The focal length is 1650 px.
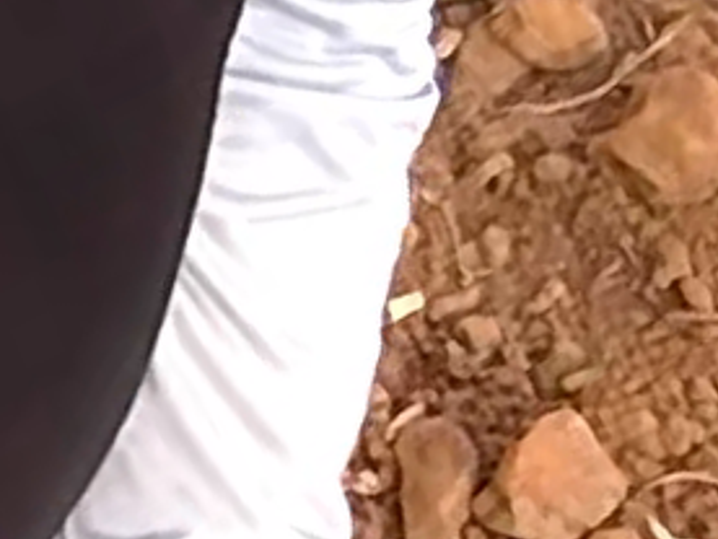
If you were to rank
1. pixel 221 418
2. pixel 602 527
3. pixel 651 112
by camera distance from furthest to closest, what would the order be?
pixel 651 112 > pixel 602 527 > pixel 221 418

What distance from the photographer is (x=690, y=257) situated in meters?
0.740

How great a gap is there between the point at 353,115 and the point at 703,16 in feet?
1.623

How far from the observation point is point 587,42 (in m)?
0.822

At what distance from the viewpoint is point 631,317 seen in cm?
74.2

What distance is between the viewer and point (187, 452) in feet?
1.123

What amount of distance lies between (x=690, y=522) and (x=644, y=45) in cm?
25.7

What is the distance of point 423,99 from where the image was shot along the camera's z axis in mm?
370

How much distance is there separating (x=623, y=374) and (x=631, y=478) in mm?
51

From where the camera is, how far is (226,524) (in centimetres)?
34.1

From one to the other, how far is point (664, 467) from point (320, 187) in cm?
37.0

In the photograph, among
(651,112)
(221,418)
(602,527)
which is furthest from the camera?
(651,112)

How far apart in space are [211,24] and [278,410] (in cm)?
13.0

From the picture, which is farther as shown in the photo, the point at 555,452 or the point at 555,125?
the point at 555,125

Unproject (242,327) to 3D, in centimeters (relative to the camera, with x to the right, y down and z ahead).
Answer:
(-2.4, 1.2, 34.2)

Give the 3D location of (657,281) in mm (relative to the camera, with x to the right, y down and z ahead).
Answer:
(133, 5, 742)

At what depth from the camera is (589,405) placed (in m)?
0.702

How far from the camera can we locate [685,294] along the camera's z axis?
0.732m

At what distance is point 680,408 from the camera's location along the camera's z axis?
69.3 cm

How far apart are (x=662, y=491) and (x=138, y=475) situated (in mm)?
373

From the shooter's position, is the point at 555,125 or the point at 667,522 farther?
the point at 555,125

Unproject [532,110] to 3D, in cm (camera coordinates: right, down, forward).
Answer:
(8.6, -7.9, 81.4)
